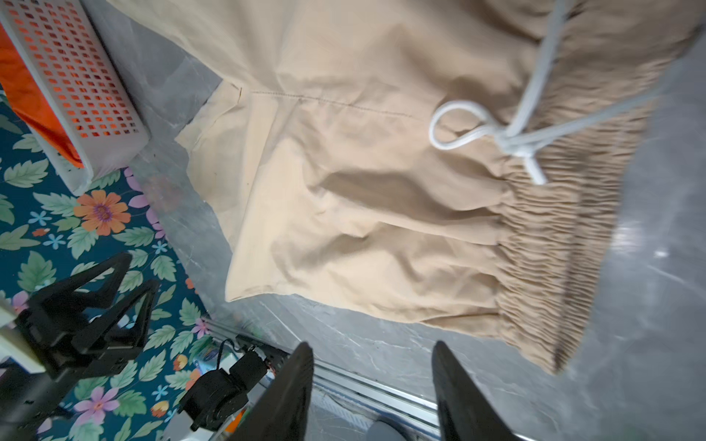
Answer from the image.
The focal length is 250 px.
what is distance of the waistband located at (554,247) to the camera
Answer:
It's roughly 6.3 inches from the lens.
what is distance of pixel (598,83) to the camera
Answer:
It's roughly 5.3 inches from the lens.
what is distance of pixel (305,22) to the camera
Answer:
It's roughly 8.2 inches from the lens.
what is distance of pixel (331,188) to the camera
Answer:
It's roughly 9.6 inches from the lens.
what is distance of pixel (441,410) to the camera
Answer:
It's roughly 3.3 inches from the lens.
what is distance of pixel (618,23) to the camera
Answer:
It's roughly 4.9 inches from the lens.
